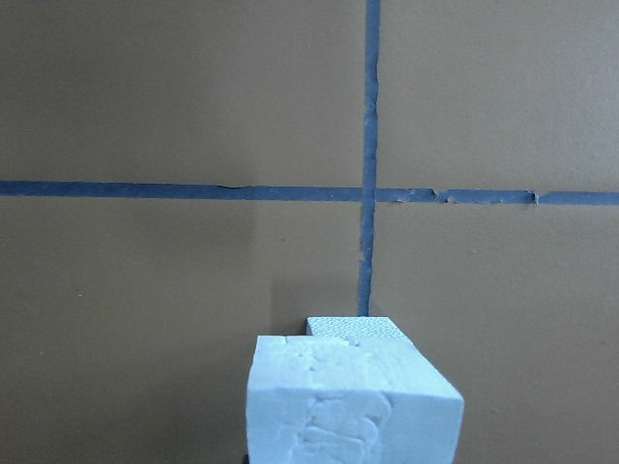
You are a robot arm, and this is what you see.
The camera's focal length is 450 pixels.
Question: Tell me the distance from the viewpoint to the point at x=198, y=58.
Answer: 29.7 centimetres

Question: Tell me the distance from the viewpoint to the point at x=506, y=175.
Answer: 33.1 centimetres

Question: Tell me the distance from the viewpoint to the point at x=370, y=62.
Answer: 31.1 centimetres

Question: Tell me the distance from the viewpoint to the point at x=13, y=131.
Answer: 28.8 centimetres

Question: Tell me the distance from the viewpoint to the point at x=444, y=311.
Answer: 33.5 centimetres

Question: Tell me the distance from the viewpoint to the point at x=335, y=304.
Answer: 32.4 centimetres

